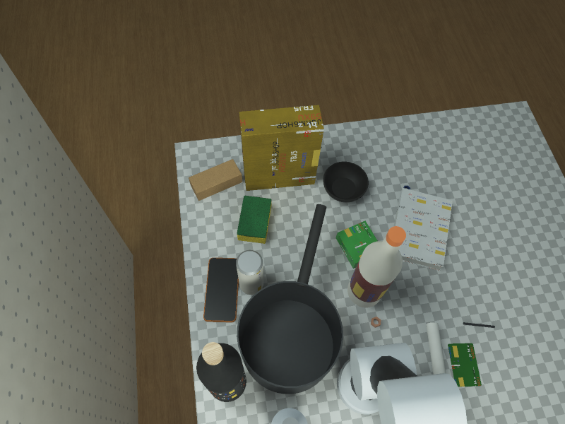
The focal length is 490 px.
Input: Compute the depth of the box seen at (215,179) in camera coordinates. Use metres. Number only.
Output: 1.144
Input: Which is the more distant of the spot at (67,234) and the can seen at (250,271)?
Output: spot at (67,234)
Input: Please verify whether the lens is less than 1.8 meters from the card seen at (464,364).
Output: Yes.
Input: Could you estimate how far the book seen at (424,227) is from the camera? Use metres. Number only.
Output: 1.118
